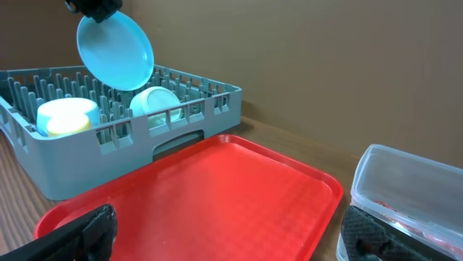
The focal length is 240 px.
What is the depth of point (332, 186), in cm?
42.8
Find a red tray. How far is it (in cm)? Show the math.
Location: (226, 202)
Edges: (75, 197), (341, 197)
Span in the image = 341 - 75 = 266 px
Actual span ≈ 41.2 cm
Depth = focal length * actual span / span in the image = 240 * 41.2 / 266 = 37.2 cm
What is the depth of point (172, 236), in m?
0.308
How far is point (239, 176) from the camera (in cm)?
44.3
